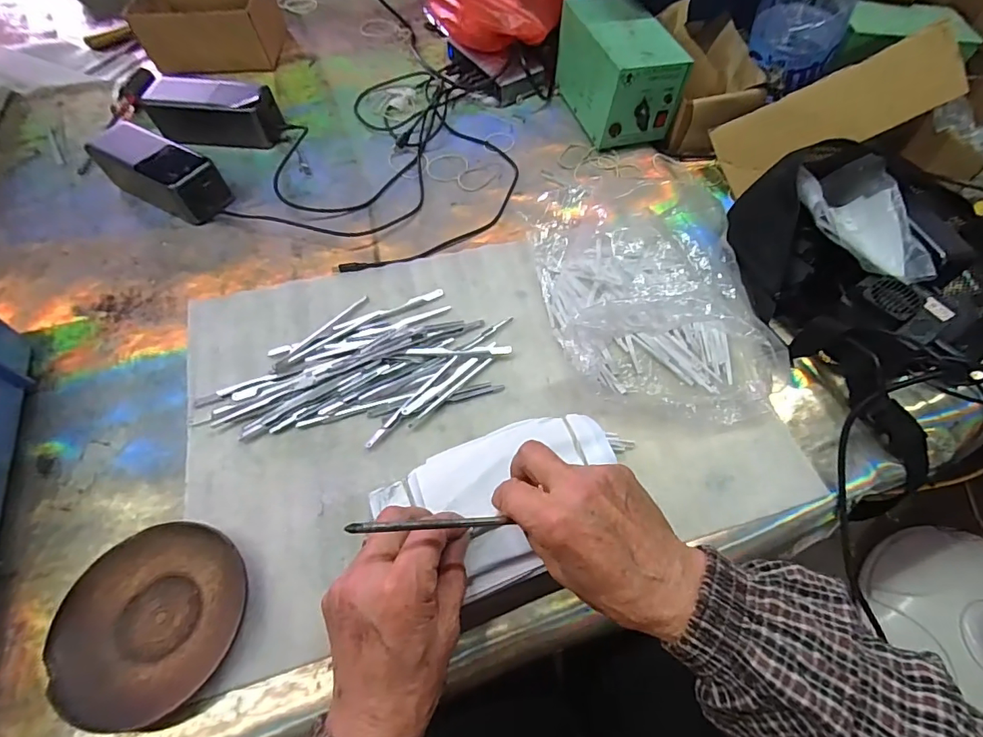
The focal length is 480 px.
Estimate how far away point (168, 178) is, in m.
0.478
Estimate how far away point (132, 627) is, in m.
0.305
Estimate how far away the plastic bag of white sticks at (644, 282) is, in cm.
41.5
